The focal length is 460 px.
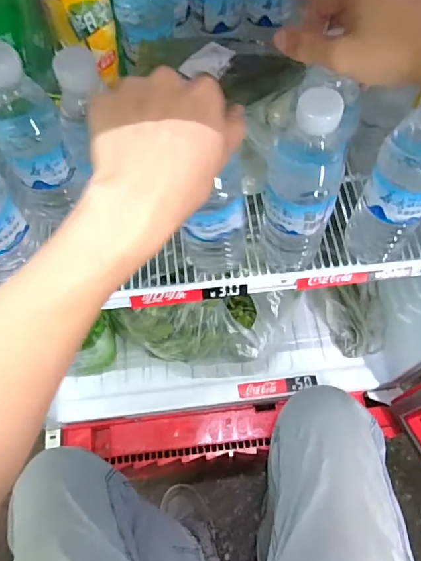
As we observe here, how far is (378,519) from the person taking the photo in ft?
1.75

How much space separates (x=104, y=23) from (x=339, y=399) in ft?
1.72

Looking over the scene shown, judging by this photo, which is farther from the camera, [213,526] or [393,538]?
[213,526]

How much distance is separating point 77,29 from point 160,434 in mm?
594

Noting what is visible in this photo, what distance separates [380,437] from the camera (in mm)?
650

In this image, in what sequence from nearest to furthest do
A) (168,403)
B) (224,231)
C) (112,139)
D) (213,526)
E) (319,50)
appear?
(112,139), (319,50), (224,231), (168,403), (213,526)

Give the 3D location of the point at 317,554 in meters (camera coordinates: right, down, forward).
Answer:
(0.120, 0.308, 0.515)

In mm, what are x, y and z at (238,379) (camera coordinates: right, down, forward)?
(45, 162, 752)

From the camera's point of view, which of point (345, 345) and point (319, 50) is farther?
point (345, 345)

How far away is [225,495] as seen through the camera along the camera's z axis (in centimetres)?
101.8

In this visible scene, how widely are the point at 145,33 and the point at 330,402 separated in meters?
0.50

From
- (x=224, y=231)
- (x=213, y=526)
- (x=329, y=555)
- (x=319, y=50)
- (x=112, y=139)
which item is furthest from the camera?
(x=213, y=526)

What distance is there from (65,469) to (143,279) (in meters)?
0.27

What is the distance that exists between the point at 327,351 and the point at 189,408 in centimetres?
24.7

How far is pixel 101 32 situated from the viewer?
1.526ft

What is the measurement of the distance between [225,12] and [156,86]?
0.32m

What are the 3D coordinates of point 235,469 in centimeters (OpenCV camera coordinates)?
(5.5, 42.6, 103.4)

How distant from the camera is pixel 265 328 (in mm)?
619

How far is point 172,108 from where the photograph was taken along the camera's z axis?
0.919 ft

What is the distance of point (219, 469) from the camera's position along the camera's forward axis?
1031mm

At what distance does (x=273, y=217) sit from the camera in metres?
0.42

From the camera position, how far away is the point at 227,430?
0.78 m
